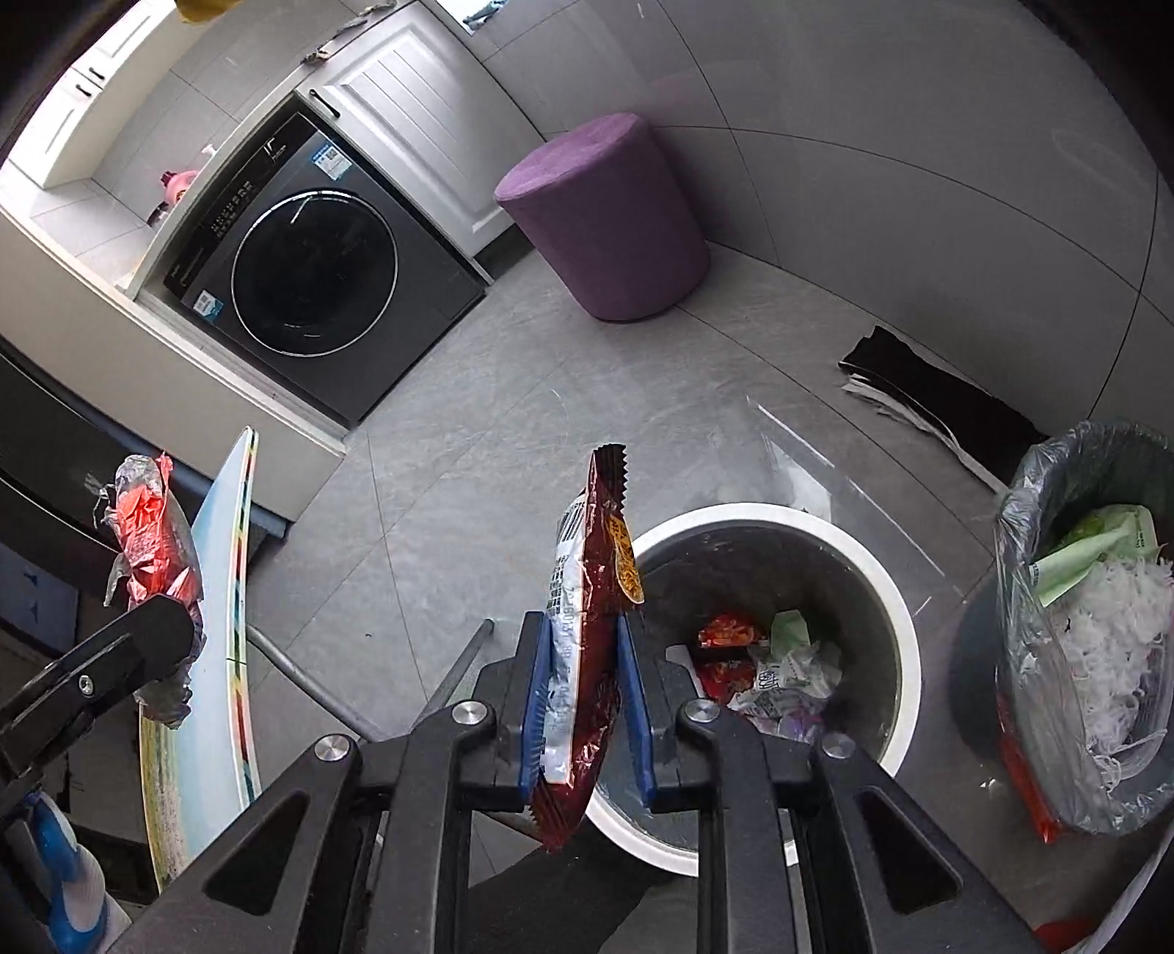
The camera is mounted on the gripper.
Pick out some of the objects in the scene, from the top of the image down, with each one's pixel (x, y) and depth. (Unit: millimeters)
purple stool: [599, 200]; 593 mm
black washing machine: [312, 265]; 908 mm
white round trash bin: [759, 561]; 319 mm

